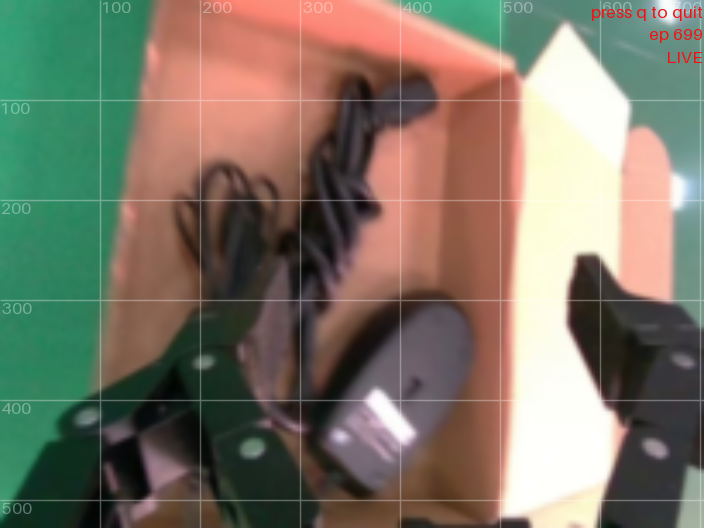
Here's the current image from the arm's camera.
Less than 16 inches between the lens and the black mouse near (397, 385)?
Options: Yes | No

Yes

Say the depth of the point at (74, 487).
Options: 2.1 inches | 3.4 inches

3.4 inches

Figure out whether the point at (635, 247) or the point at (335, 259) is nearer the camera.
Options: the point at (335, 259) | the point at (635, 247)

the point at (335, 259)

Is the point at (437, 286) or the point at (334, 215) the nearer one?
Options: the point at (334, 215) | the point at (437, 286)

the point at (334, 215)

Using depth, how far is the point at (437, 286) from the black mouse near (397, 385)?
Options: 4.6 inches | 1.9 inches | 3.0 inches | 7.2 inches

3.0 inches

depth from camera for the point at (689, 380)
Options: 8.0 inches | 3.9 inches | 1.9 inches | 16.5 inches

3.9 inches

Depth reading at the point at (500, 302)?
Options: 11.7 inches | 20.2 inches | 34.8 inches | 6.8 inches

11.7 inches

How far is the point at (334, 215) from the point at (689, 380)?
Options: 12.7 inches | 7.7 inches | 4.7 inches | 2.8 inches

7.7 inches

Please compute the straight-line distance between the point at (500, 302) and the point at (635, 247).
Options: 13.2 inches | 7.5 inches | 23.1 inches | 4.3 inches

7.5 inches

